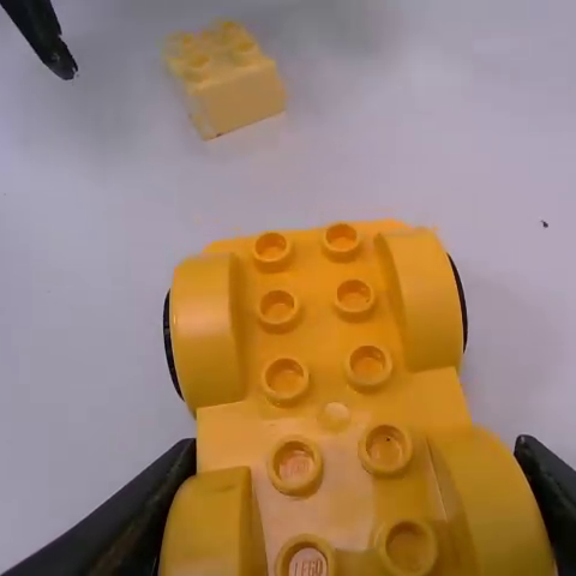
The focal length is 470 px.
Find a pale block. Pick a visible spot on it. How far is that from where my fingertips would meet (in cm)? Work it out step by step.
Where the fingertips would meet: at (361, 466), depth ≈ 9.5 cm
Pale block: at (227, 82), depth ≈ 15.8 cm
Ahead = object depth - fingertip depth = 15.8 - 9.5 = 6.3 cm
Right of the fingertips ≈ -4.5 cm
Down from the fingertips ≈ -10.6 cm
Total distance = √(ahead² + right² + down²) = √(6.3² + (-4.5)² + (-10.6)²) = 13.1 cm
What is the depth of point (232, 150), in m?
0.167
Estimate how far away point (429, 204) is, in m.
0.147
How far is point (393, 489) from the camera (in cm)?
8.0
